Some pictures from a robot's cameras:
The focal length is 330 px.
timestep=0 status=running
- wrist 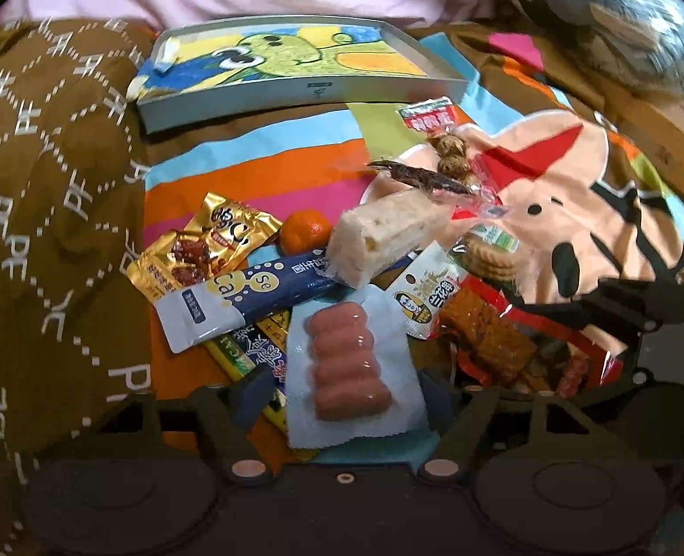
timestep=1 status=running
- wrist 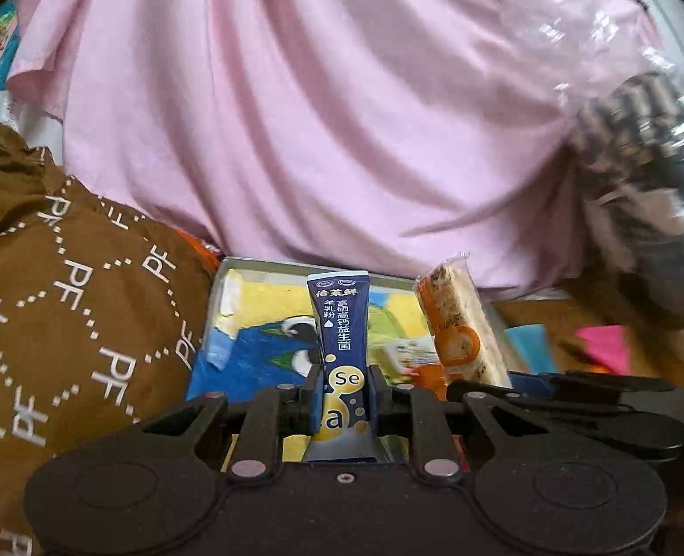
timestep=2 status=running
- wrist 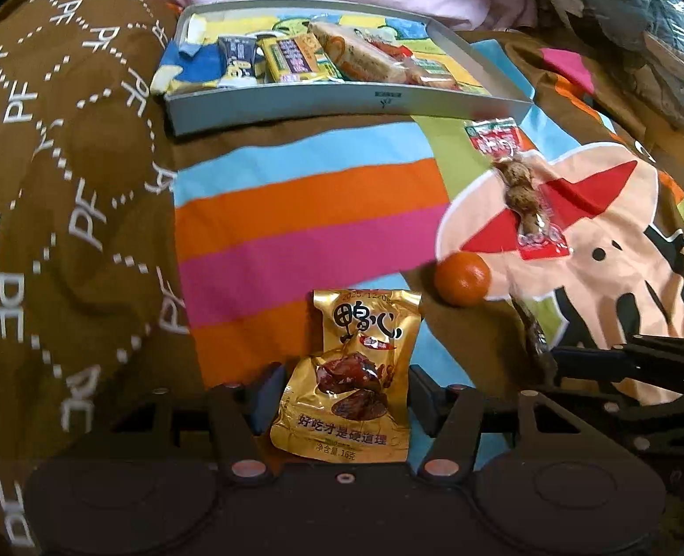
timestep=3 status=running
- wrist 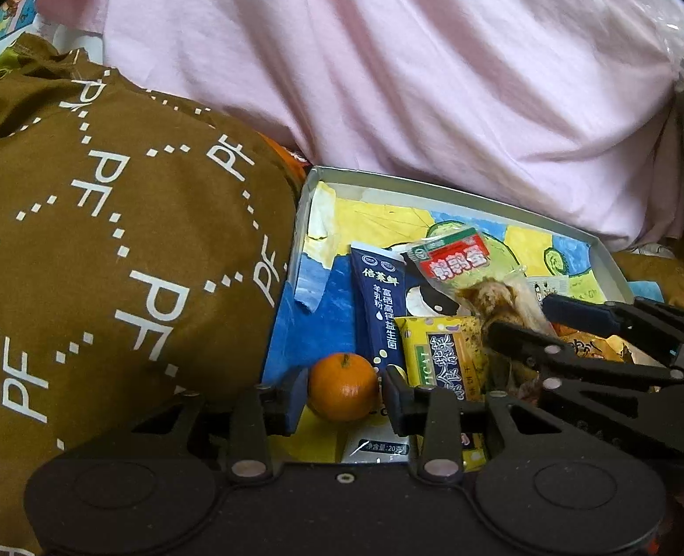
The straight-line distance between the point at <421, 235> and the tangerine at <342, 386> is 19 cm.
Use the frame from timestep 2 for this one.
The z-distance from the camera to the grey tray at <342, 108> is 23 cm.
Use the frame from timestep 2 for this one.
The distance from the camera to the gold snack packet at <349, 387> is 14 cm.
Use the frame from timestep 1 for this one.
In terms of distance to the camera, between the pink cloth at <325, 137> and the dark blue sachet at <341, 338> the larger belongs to the pink cloth.
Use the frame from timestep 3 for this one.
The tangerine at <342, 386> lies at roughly 13 cm from the camera.
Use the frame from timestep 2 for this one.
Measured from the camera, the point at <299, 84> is 20 cm away.
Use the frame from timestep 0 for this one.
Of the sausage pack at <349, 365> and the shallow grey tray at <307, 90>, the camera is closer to the sausage pack.
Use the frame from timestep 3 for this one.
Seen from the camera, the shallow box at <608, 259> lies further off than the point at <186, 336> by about 18 cm.
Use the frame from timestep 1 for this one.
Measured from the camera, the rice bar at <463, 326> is 19 cm away.
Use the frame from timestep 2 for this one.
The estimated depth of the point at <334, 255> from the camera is 19 cm.
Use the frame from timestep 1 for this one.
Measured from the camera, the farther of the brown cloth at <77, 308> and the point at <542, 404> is the brown cloth at <77, 308>.
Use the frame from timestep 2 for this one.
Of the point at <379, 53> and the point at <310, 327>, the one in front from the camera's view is the point at <310, 327>.
